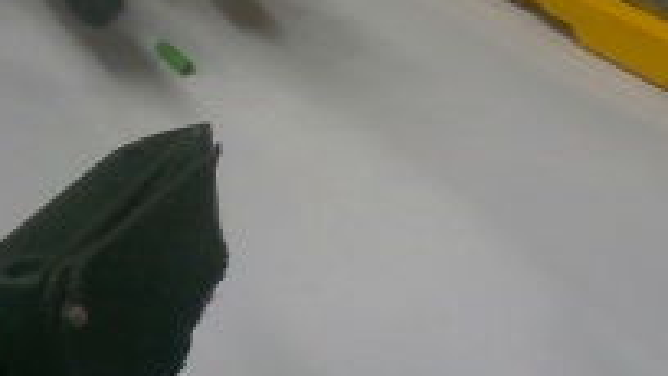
If I'm looking through this camera, how far away is the surface at (374, 371)?
(A) 18.7 centimeters (B) 76.7 centimeters (C) 155.5 centimeters (D) 37.9 centimeters
A

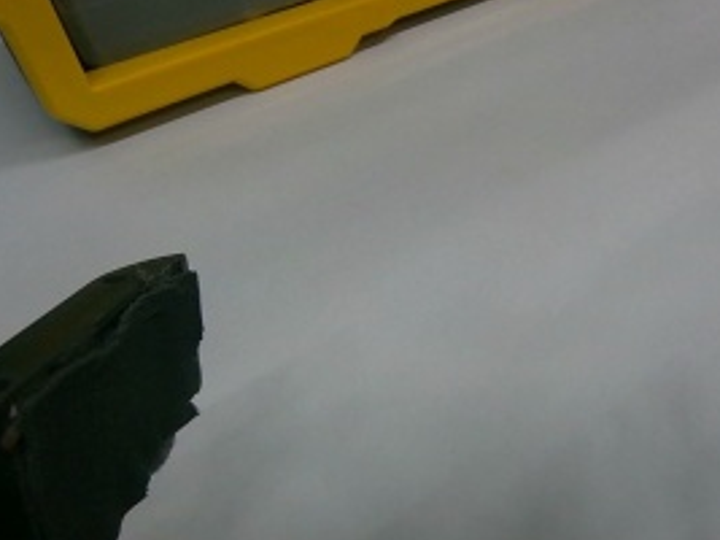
If I'm looking through this camera, how far away is the surface at (713, 433)?
(A) 8.0 centimeters (B) 12.8 centimeters
B

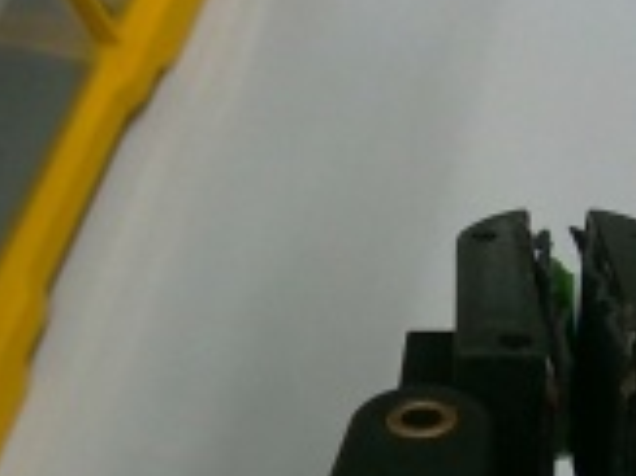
If I'm looking through this camera, how far away is the surface at (197, 388)?
(A) 30.1 centimeters (B) 61.2 centimeters (C) 42.9 centimeters (D) 21.1 centimeters
A

